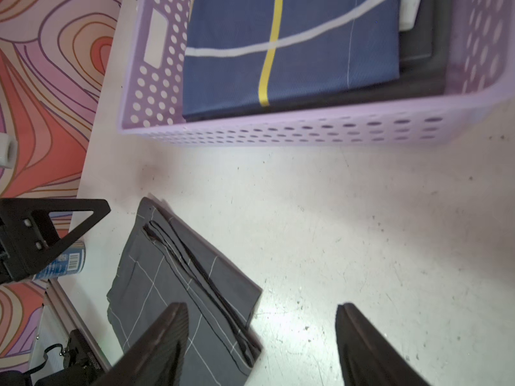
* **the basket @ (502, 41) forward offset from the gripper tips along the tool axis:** 5.4 cm.
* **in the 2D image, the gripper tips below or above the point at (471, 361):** Above.
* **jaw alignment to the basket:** Right 10.5 cm, up 10.1 cm.
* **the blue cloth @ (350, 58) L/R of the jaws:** Right.
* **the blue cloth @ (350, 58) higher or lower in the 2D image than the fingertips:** Higher.
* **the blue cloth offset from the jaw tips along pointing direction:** 12.1 cm.
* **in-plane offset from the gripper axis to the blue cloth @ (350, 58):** Right 5.9 cm, up 9.9 cm.
